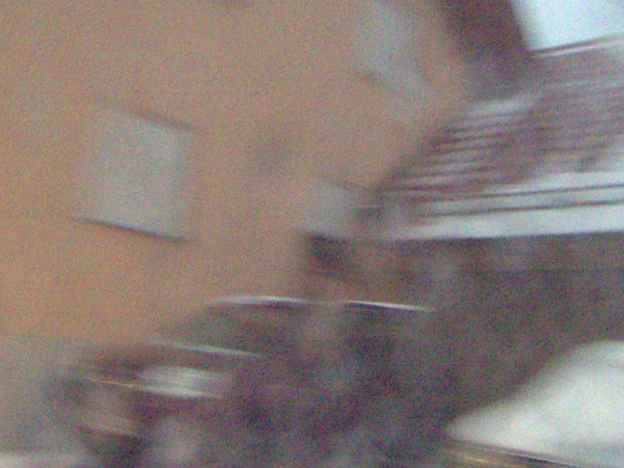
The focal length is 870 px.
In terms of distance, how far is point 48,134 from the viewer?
26.6 ft

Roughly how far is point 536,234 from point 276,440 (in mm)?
4487

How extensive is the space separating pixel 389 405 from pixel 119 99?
13.0 ft

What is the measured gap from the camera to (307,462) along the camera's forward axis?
7.15m

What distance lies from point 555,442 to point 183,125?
5.31 meters

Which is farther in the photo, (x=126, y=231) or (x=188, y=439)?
(x=126, y=231)

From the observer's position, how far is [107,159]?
872 centimetres

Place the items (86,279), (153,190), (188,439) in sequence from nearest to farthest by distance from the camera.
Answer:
(188,439) < (86,279) < (153,190)

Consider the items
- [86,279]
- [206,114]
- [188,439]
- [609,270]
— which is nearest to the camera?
[188,439]

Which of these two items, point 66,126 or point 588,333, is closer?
point 66,126

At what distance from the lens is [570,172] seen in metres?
10.9

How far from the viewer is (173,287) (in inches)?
367

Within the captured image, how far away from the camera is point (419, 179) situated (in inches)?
494

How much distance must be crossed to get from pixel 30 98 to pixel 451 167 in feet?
21.2

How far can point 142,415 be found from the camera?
20.6 ft

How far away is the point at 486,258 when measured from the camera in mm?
11212

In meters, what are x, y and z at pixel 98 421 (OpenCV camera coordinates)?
(-1.62, 1.36, 6.38)

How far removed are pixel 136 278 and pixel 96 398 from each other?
2.59 meters

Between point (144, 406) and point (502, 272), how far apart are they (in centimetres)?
619

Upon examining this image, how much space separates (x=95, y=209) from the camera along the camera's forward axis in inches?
336

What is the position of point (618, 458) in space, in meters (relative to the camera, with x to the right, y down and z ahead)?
(1.89, 1.36, 5.65)

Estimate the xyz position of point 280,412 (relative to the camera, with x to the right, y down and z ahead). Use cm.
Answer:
(-26, 133, 667)

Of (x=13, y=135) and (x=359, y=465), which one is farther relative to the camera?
(x=359, y=465)
